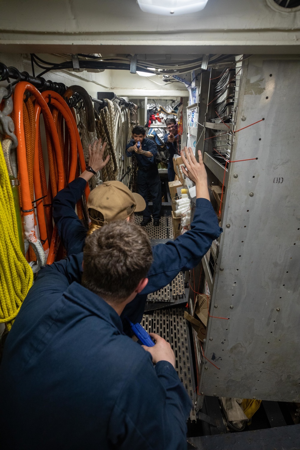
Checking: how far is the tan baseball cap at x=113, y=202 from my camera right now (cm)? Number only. 140.5
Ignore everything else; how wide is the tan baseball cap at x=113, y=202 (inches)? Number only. 7.4
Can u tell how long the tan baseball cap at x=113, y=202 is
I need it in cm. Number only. 27.9
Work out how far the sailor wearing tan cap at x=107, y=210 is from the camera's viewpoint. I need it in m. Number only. 1.405
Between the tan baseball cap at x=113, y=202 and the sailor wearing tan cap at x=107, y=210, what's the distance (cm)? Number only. 4.7
